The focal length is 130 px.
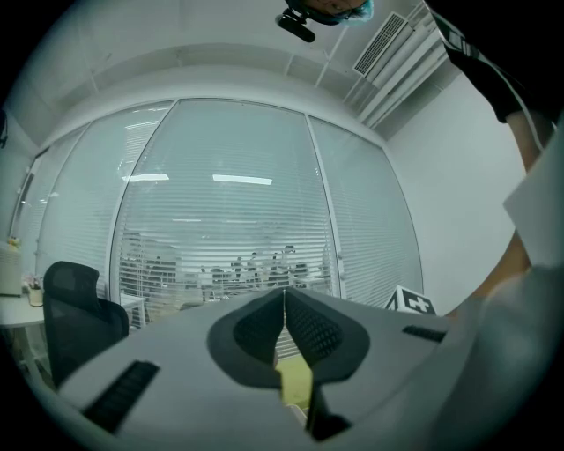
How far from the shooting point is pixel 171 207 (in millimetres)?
463

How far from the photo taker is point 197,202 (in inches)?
19.97

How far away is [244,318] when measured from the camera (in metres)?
0.06

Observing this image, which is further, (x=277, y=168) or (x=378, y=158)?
(x=378, y=158)

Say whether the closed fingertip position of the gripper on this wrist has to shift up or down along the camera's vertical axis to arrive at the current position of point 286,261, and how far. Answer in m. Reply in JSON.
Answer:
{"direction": "down", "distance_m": 0.104}

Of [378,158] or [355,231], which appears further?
[378,158]

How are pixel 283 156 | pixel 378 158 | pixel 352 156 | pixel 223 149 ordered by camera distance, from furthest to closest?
pixel 378 158, pixel 352 156, pixel 283 156, pixel 223 149

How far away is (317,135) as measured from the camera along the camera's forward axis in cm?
88.5

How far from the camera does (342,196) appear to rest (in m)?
0.76

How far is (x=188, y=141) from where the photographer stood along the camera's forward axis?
0.57 meters

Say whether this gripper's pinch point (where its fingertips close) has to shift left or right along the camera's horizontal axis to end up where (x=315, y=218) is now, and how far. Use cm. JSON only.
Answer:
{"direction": "right", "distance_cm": 15.6}

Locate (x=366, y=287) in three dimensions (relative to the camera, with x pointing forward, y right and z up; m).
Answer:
(0.641, 0.467, -0.358)

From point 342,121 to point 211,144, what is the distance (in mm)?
1321

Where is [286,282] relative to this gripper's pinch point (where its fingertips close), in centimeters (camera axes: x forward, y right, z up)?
(42.0, 0.6, -19.0)

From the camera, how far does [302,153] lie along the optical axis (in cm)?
77.3

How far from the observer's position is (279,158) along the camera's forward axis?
2.314ft

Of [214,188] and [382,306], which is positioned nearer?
[214,188]

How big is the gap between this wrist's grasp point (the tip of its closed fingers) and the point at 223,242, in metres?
0.46

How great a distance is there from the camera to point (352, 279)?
62.6cm

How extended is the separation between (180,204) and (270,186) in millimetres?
421

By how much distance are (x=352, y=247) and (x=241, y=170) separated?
718mm

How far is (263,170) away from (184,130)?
551 millimetres

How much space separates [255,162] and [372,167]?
1017mm

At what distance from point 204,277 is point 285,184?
55.5 cm

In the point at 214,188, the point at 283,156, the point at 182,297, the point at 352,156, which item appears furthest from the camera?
the point at 352,156

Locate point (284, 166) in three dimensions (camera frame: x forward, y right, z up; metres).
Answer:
(0.698, 0.004, 0.323)

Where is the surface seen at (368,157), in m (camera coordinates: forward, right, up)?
(1.044, 0.798, 0.631)
